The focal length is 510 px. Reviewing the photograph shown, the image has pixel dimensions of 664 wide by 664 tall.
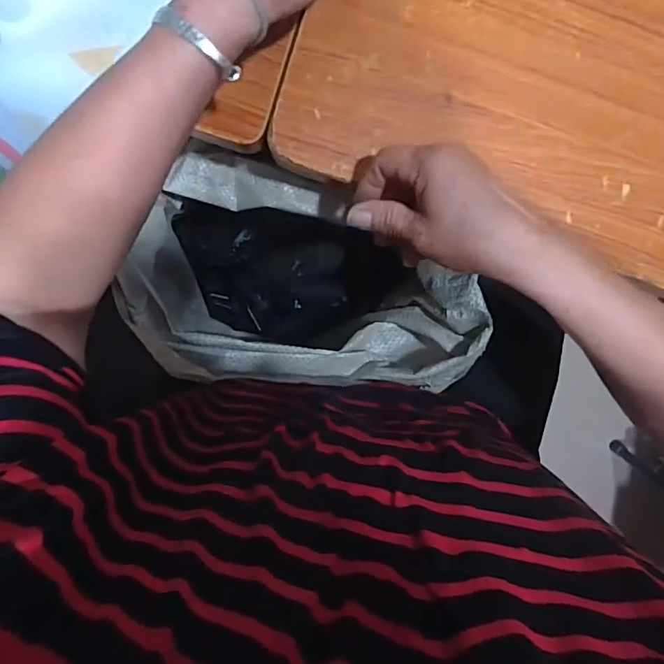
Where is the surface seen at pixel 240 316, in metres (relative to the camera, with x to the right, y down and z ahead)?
(-0.128, -0.021, 0.718)

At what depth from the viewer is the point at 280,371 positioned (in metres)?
0.495

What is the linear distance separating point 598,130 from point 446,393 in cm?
25.7

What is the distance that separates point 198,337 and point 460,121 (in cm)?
29.1

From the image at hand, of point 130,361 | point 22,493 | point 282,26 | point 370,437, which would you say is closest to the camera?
point 22,493

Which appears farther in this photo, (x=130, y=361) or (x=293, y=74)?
(x=130, y=361)

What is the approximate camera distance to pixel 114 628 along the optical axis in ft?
0.620

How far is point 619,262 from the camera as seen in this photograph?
0.407m

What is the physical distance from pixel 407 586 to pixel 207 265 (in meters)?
0.611

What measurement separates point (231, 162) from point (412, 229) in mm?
232

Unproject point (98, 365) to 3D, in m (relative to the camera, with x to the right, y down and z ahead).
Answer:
(-0.202, 0.029, 0.444)

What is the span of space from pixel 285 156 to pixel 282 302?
353 millimetres

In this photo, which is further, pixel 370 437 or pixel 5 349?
pixel 370 437

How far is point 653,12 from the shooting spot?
15.30 inches

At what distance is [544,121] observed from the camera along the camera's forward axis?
1.292ft

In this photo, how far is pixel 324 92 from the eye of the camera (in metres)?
0.384

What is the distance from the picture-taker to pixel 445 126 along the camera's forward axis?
1.284 ft

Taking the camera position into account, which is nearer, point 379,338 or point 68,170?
point 68,170

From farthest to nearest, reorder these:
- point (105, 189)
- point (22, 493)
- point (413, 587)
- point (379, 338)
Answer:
point (379, 338) > point (105, 189) > point (413, 587) > point (22, 493)

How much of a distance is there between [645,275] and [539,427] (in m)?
0.193

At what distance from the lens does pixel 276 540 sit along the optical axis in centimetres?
25.0

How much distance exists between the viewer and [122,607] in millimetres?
197

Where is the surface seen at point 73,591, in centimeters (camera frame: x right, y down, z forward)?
(-9.6, 9.7, 19.1)
